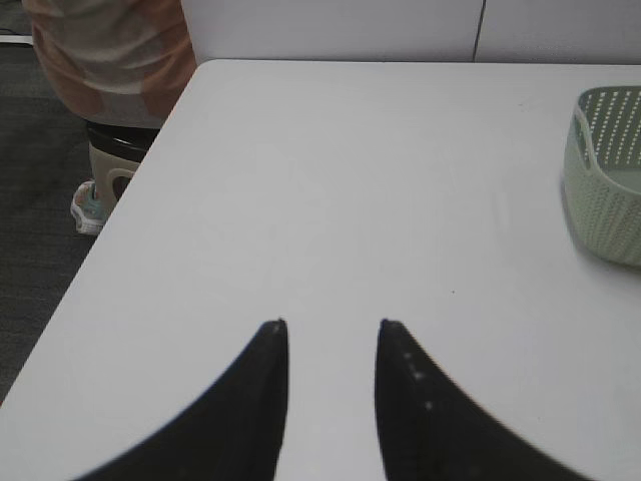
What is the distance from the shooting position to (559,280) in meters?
0.43

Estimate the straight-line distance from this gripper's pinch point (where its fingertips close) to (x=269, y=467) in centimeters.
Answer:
3.1

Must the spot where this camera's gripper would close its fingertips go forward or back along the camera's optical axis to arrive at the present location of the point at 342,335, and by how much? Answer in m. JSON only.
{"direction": "forward", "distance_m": 0.269}

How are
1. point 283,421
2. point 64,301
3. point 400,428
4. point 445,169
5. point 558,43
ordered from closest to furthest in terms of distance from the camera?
point 400,428, point 283,421, point 64,301, point 445,169, point 558,43

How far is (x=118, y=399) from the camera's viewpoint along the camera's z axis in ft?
1.16

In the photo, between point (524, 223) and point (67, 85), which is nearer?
point (524, 223)

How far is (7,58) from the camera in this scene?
5.835 ft

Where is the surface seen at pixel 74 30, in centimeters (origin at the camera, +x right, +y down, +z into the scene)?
(-36.6, -28.8, 72.9)

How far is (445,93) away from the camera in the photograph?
0.62 meters

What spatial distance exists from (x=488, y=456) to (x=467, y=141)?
0.53 meters

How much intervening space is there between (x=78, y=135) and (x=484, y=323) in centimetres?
143.2

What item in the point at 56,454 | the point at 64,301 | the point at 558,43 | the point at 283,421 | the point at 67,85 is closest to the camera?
the point at 283,421

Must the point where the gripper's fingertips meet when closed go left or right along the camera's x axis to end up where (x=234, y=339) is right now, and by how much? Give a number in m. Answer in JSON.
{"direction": "left", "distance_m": 0.072}

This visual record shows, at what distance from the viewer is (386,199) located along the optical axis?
1.623 ft

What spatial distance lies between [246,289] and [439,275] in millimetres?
167

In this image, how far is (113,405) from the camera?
0.35 meters

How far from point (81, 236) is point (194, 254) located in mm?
914

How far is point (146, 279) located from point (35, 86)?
1.57 m

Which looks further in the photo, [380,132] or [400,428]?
[380,132]

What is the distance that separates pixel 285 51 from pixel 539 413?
52.8 centimetres

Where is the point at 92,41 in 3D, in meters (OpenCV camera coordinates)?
(-0.345, -0.277, 0.741)

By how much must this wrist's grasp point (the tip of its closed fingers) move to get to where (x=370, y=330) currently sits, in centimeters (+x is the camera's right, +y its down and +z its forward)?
(3.5, 5.0, 27.2)

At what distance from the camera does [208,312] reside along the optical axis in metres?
0.40

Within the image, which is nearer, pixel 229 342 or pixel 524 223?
pixel 229 342

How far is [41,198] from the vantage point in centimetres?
131.0

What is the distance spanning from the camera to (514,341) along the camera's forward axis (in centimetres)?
38.5

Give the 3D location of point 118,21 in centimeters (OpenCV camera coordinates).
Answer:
(-29.5, -29.5, 71.3)
